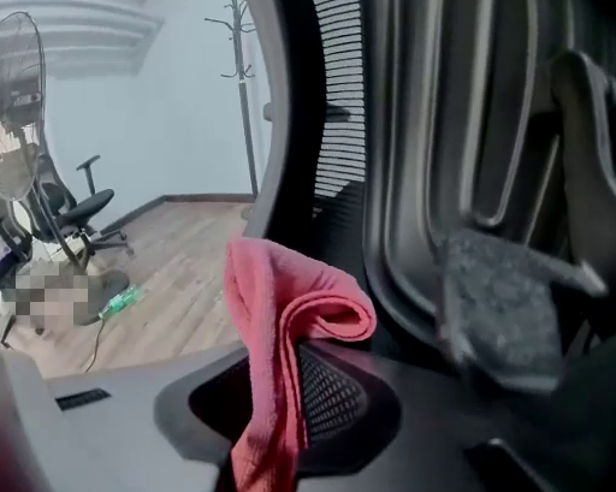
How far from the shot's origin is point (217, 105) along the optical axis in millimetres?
1178

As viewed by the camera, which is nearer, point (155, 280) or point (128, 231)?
point (155, 280)

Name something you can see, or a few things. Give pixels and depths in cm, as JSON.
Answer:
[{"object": "pink cloth", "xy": [278, 347], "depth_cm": 8.0}]

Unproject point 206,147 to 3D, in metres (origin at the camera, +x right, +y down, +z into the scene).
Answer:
(-0.911, -0.931, 1.400)

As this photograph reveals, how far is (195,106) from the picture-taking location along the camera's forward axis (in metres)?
1.189

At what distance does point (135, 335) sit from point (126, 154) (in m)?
1.955

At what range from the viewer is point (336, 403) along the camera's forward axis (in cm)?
6.3

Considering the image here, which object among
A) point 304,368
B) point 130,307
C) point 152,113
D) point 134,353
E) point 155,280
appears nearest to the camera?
point 304,368

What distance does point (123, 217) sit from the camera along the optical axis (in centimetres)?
134.6

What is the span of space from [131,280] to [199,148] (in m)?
1.325

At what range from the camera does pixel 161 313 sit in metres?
0.607

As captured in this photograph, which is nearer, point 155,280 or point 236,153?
point 155,280

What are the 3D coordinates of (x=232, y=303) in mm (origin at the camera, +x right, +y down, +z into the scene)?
(-39, 31, 88)

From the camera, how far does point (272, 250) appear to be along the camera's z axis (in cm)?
9.4

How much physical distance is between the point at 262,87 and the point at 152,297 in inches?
62.56

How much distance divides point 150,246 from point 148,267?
0.997ft

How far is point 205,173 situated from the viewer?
1561mm

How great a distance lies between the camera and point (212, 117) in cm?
123.8
